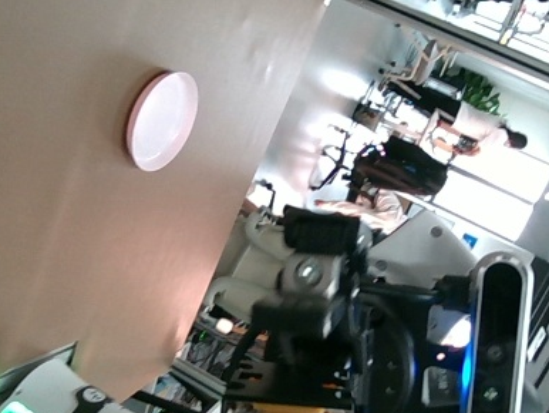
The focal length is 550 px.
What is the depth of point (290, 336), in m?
0.190
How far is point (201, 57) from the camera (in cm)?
100.6
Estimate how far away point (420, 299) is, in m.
0.259
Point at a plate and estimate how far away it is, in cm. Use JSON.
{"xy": [161, 120], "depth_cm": 95.5}
